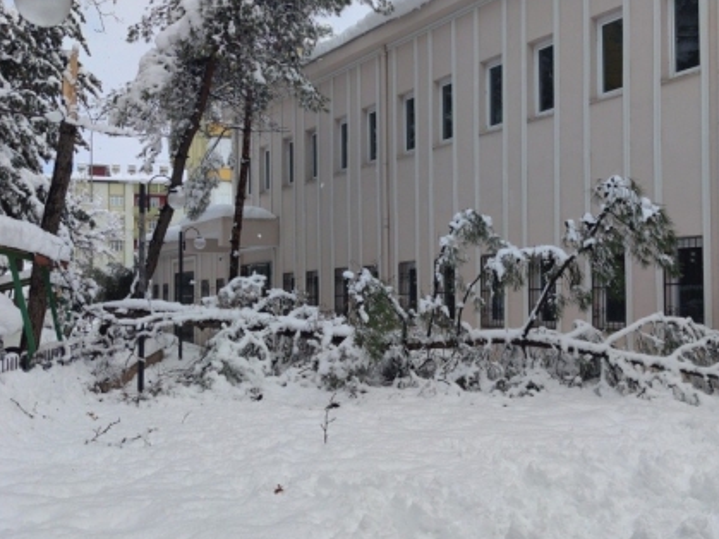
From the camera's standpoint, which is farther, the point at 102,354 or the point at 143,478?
the point at 102,354

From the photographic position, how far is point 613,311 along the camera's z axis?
12.8m

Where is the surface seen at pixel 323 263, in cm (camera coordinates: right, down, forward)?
(-83, -14, 2134)

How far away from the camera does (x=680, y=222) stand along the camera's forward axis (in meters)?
11.6

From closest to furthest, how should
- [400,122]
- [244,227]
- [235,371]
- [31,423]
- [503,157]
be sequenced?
[31,423]
[235,371]
[503,157]
[400,122]
[244,227]

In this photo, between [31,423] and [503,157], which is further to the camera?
[503,157]

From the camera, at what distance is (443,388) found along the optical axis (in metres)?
10.5

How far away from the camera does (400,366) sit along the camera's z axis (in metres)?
11.1

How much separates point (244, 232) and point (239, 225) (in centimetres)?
295

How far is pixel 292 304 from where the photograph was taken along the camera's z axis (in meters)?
13.4

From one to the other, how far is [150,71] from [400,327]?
29.7ft

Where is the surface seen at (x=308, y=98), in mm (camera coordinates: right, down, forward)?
(-1087, -3682, 19492)

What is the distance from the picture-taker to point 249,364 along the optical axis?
442 inches

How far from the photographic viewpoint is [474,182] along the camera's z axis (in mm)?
15843

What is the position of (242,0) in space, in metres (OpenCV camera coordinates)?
(-2.08, -4.84, 16.45)

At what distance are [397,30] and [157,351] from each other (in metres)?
8.00

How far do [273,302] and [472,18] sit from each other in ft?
21.9

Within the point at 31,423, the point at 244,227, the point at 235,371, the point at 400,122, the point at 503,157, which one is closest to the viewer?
the point at 31,423

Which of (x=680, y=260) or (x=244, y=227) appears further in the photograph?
(x=244, y=227)

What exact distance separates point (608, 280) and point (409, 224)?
823cm

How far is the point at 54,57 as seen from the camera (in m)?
20.5

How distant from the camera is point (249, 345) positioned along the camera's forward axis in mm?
11803

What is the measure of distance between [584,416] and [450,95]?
9914 millimetres
